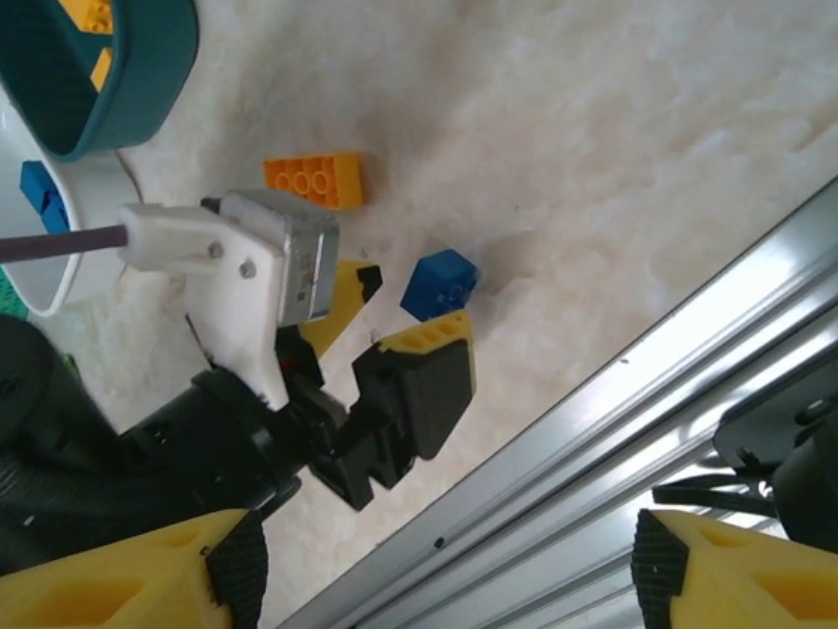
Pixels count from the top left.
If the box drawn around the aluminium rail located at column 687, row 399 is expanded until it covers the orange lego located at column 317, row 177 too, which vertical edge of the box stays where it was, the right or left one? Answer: right
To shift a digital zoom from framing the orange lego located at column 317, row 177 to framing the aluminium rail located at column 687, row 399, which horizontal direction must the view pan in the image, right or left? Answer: right
